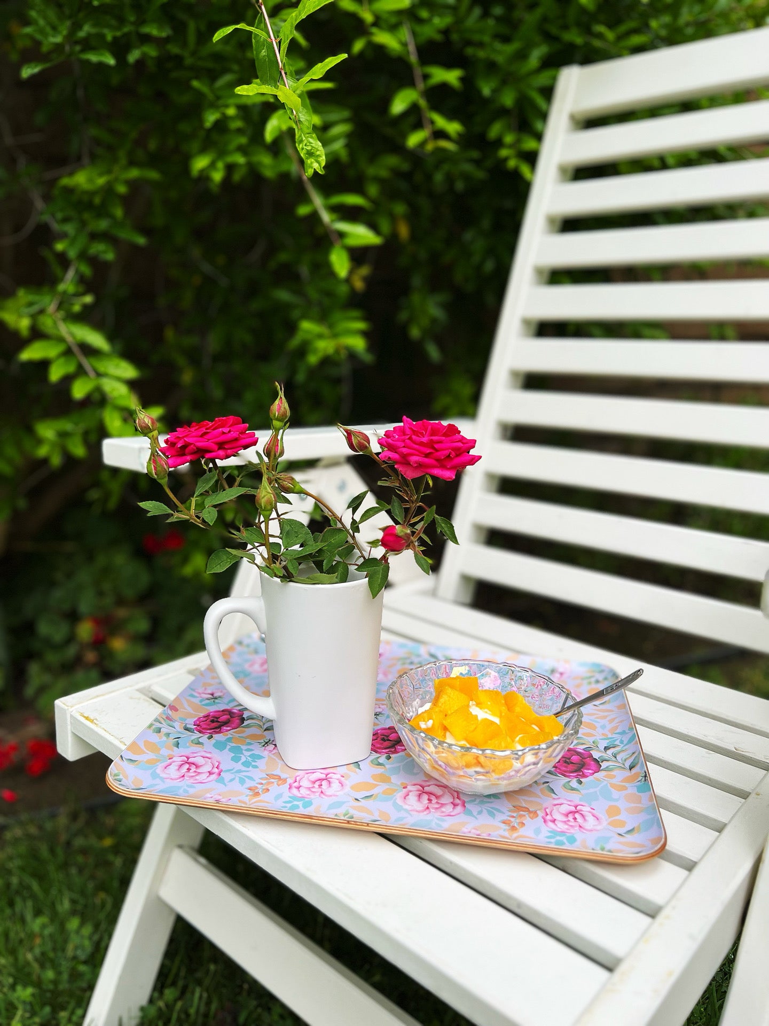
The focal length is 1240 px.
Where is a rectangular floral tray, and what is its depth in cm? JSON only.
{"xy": [390, 779], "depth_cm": 86.9}
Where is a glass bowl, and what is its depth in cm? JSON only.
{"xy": [465, 756], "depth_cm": 80.7}
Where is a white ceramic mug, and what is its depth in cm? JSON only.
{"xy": [310, 666], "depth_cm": 84.6}
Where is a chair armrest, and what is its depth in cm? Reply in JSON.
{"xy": [292, 445], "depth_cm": 113.5}
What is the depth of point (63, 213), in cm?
133.8
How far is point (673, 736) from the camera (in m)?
0.996
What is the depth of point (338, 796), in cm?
84.7
